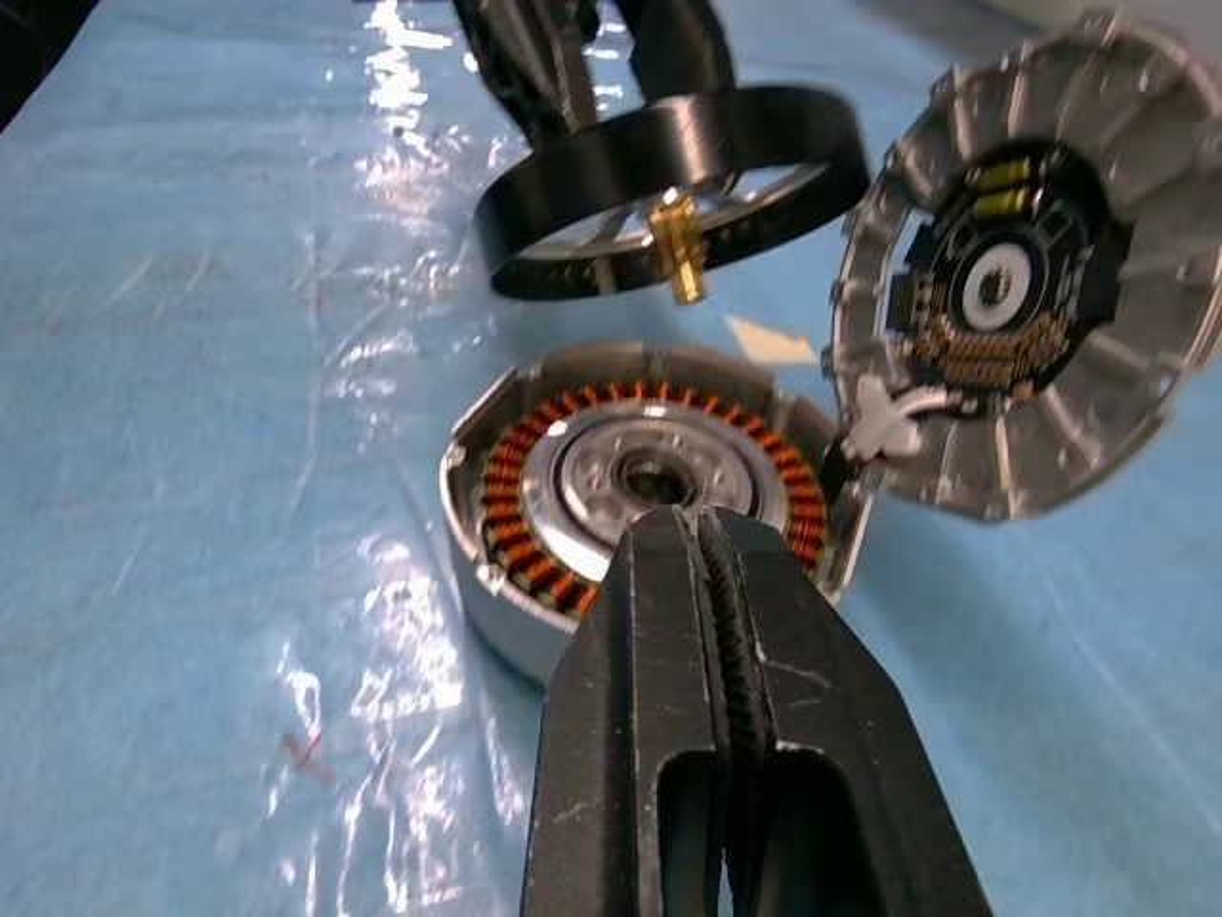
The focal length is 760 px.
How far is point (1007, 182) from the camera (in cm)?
14.3
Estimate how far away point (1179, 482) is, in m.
0.235
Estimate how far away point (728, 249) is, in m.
0.186
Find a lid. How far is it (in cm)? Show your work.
Pixel: (1028, 304)
Edges: (1023, 44), (1023, 516)
Size in the image = 516 - 44 = 472 px
True size: about 8.6 cm
Distance = focal length * true size / size in the image = 760 * 8.6 / 472 = 13.8 cm
